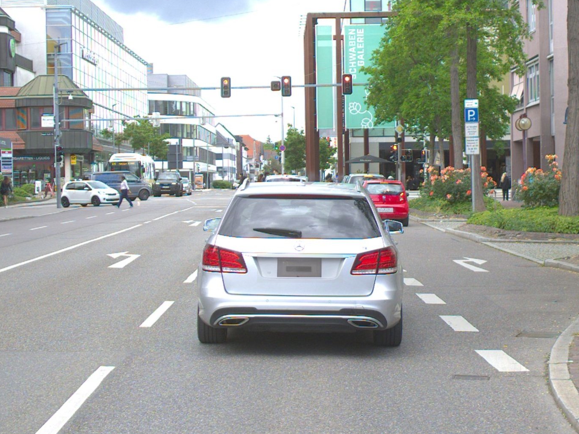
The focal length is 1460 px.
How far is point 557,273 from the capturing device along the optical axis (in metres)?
23.4

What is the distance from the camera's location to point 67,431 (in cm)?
872

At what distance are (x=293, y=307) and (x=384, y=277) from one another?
793 mm

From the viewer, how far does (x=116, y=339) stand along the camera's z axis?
45.0ft

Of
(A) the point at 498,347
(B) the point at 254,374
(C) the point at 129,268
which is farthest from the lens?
(C) the point at 129,268

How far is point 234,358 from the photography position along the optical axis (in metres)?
12.5

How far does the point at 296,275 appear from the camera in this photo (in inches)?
476

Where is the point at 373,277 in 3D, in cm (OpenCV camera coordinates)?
(70, 50, 1203)

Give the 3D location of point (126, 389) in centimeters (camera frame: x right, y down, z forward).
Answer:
(-117, 123, 1050)

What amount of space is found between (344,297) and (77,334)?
3259 mm

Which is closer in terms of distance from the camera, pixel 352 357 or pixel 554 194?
pixel 352 357

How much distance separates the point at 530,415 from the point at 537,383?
160 centimetres

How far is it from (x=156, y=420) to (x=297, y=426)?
0.96m

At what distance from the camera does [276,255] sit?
12.0 metres

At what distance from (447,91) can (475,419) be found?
5115 centimetres

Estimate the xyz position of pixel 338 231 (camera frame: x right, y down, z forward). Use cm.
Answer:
(41, 12, 1215)

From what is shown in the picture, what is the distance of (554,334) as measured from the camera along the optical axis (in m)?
14.7

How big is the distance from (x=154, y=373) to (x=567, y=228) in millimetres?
24007

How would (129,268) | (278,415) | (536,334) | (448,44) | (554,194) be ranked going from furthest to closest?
(448,44) → (554,194) → (129,268) → (536,334) → (278,415)

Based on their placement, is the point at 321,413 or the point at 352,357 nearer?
the point at 321,413

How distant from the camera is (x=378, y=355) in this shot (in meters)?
12.8

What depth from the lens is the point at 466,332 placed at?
1456 centimetres

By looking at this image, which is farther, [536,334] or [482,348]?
[536,334]
